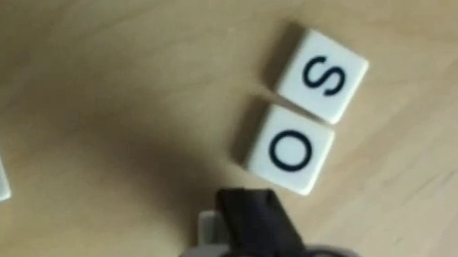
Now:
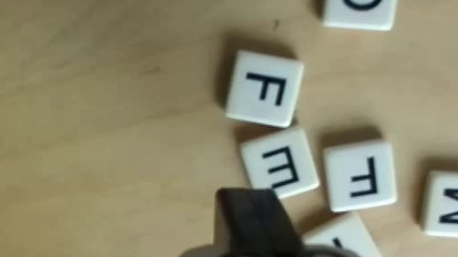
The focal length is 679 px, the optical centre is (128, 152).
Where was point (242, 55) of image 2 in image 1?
out of view
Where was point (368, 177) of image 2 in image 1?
out of view
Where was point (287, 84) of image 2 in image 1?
out of view
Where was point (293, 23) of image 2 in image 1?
out of view
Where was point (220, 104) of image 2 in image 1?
out of view
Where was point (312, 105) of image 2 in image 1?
out of view
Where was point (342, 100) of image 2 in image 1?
out of view
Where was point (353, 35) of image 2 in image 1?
out of view
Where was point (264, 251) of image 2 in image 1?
on the gripper
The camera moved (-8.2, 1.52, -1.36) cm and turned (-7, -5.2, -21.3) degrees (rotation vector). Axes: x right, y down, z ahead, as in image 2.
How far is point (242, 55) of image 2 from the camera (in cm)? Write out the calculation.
In image 1: out of view, so can't triangulate
Depth by eye ≈ 18.4 cm
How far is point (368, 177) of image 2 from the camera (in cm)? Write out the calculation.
In image 1: out of view, so can't triangulate
Depth by eye ≈ 19.1 cm
